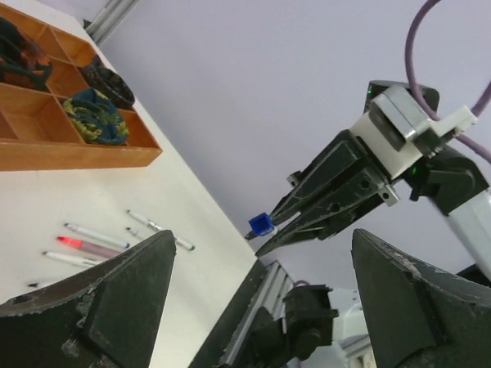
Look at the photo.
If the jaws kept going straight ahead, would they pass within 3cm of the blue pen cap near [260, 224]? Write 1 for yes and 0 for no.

0

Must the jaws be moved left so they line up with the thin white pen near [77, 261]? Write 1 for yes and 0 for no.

1

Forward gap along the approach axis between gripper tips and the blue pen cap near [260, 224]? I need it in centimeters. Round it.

It's 5cm.

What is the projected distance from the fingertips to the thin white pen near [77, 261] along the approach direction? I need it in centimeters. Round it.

About 9cm, forward only.

